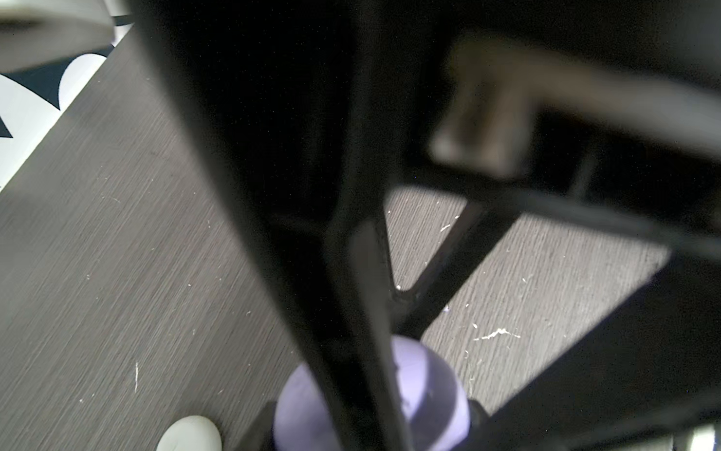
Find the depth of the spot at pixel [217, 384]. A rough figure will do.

270 millimeters

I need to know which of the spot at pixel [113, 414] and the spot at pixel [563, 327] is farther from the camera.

The spot at pixel [113, 414]

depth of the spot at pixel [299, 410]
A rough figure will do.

74 millimeters

